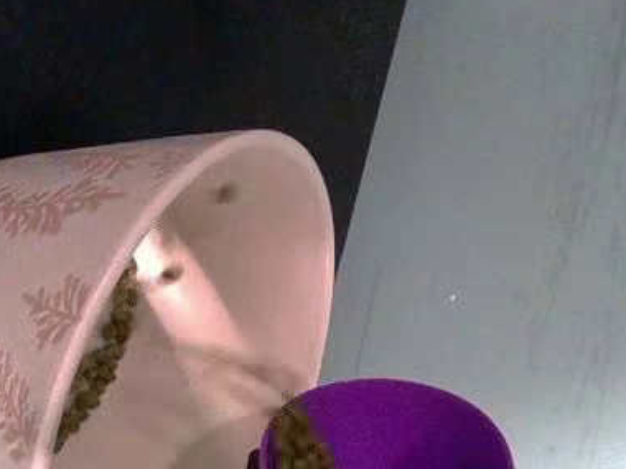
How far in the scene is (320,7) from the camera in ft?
1.141

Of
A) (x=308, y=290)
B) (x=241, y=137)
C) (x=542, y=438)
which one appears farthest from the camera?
(x=542, y=438)

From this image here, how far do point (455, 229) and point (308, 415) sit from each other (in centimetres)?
60.3

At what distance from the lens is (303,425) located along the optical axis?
0.523ft

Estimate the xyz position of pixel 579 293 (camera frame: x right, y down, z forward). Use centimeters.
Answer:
(28.5, 6.4, 68.5)

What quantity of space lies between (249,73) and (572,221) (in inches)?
20.17

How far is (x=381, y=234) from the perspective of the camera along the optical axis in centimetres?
76.8

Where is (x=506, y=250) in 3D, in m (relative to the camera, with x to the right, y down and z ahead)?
(0.216, 0.018, 0.716)

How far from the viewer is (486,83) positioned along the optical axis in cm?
75.0

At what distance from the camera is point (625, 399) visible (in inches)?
25.82

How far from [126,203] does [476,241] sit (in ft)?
2.121

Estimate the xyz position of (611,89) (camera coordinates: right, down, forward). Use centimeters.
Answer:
(33.0, -16.0, 70.3)

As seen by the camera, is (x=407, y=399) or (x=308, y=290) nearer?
(x=407, y=399)

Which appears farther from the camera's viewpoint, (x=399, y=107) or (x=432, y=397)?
(x=399, y=107)

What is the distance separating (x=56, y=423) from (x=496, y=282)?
657 millimetres

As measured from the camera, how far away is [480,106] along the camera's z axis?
0.750 metres

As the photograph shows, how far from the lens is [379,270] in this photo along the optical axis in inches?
30.03

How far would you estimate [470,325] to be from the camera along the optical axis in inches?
28.29

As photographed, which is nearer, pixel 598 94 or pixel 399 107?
pixel 598 94

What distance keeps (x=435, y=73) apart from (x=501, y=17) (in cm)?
10.0

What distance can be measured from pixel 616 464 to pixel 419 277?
11.09 inches

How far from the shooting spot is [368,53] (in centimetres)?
42.5

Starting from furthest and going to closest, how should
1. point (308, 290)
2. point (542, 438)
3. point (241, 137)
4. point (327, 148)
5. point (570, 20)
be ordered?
1. point (570, 20)
2. point (542, 438)
3. point (327, 148)
4. point (308, 290)
5. point (241, 137)
